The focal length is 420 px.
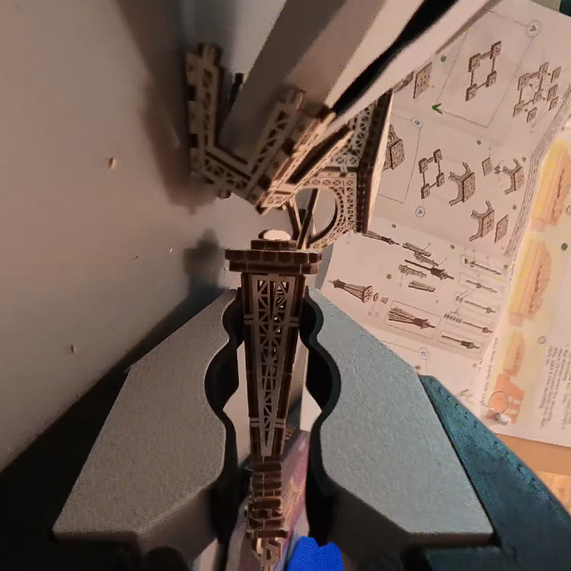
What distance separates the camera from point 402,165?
33.6 cm

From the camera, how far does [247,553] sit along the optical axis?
0.618 ft

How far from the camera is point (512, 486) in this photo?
0.223 feet

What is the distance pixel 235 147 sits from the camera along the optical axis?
11.0 centimetres

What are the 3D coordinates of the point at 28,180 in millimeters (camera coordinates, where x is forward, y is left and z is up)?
(68, 41, 16)

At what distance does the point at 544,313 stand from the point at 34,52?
0.431m

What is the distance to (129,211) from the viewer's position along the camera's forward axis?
0.094 m

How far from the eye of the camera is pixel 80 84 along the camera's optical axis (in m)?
0.076

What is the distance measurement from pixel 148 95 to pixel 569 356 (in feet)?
1.429

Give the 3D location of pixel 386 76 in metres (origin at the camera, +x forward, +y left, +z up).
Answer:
(0.115, -0.025, 0.052)

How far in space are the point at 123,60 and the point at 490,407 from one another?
1.296ft

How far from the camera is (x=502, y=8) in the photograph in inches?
12.94

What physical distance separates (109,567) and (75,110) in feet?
0.240

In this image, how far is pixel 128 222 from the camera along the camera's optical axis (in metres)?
0.094

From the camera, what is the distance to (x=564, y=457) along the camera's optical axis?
39.7 cm

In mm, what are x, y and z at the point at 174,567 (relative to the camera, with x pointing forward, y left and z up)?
(54, 15, -39)

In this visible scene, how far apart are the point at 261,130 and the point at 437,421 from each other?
77 mm
